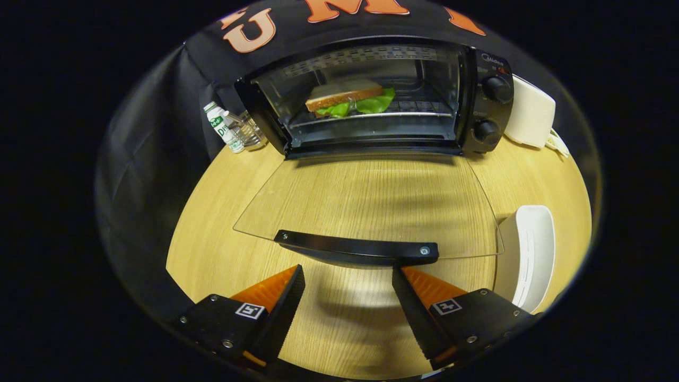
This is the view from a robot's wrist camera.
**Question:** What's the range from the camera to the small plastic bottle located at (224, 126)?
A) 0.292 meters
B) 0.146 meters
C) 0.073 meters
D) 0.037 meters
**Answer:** A

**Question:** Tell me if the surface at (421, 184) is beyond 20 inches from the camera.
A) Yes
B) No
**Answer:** B

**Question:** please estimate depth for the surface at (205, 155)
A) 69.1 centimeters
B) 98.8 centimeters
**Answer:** A

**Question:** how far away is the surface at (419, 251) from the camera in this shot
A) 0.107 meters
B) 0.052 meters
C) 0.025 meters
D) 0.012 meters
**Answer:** A

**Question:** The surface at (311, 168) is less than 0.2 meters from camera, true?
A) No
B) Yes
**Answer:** A

